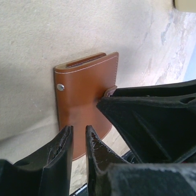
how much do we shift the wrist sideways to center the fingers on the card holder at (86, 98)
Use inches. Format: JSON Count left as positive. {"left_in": -0.2}
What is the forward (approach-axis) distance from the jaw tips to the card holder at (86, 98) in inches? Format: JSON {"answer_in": 1.2}
